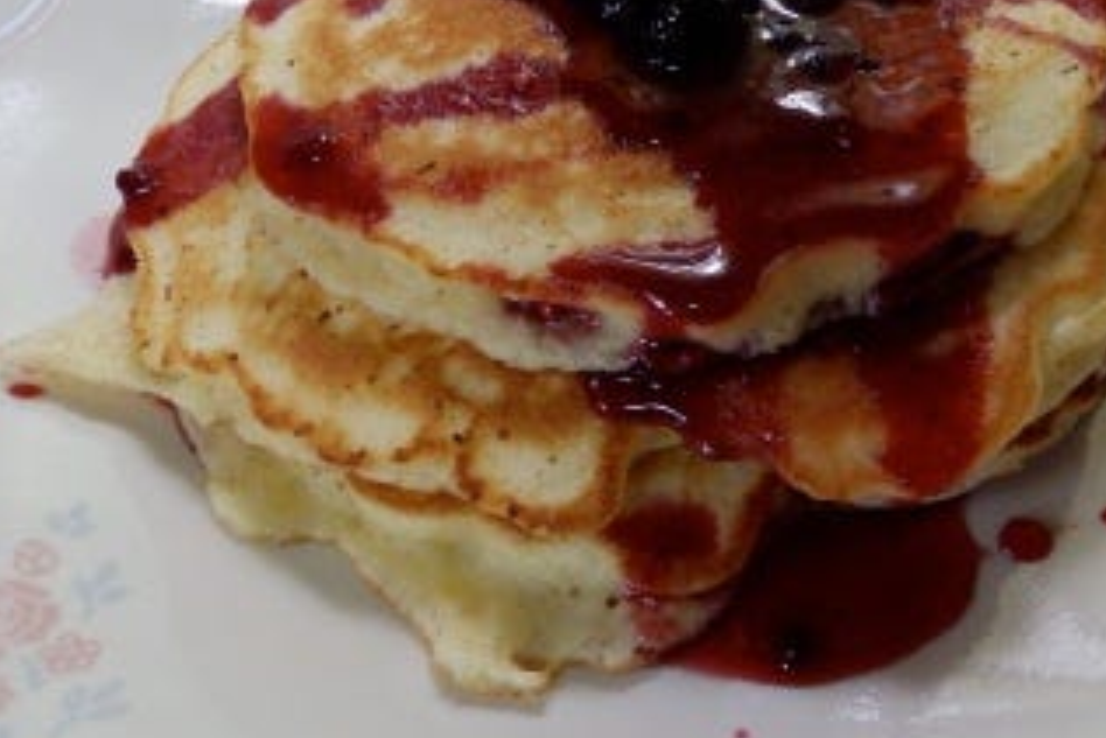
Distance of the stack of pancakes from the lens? 282mm.
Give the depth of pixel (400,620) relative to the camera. 285mm.
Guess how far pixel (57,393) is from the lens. 302mm.
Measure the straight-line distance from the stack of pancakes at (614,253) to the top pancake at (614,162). 13mm.
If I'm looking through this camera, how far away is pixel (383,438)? 288mm.
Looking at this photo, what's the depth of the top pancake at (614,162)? 290mm.
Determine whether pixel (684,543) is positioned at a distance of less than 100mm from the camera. No.
